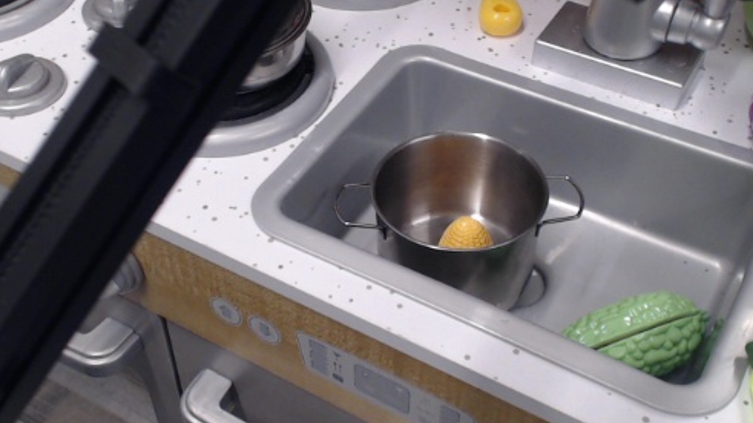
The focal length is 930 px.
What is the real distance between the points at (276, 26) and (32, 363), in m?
0.086
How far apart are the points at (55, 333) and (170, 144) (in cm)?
4.6
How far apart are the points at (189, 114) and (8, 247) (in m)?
0.045
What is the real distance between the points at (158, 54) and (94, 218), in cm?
3.5
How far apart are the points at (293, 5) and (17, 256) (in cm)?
7.5
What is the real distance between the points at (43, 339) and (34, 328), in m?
0.004
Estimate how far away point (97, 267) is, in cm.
19.2
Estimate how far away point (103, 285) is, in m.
0.196
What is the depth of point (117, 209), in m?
0.187
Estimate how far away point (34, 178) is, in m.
0.188
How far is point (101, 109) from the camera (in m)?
0.184
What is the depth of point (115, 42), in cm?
18.7
